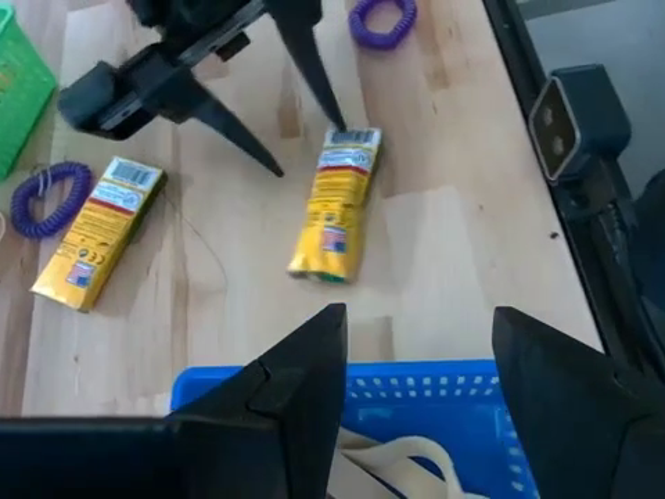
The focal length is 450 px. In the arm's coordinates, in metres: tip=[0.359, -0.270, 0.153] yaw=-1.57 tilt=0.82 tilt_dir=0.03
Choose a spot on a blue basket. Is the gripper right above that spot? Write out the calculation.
Blue basket: at (388, 395)
Where the gripper would land: (409, 406)
Offset right in the picture ≈ -0.010 m
Offset up in the picture ≈ 0.004 m
Picture right, in the arm's axes = (cos(yaw), sin(yaw)) = (cos(-1.57), sin(-1.57)) = (0.001, -1.000)
Picture up, in the arm's axes = (-sin(yaw), cos(yaw)) = (1.000, 0.001)
Move = offset right × picture right + offset up × picture up = -0.010 × (0.001, -1.000) + 0.004 × (1.000, 0.001) = (0.004, 0.010) m
Target = tip + move = (0.359, -0.270) + (0.004, 0.010) = (0.363, -0.260) m
Distance to move = √(0.004² + 0.010²) = 0.011 m
Lined up (within 0.02 m)? 0.011 < 0.02, so yes
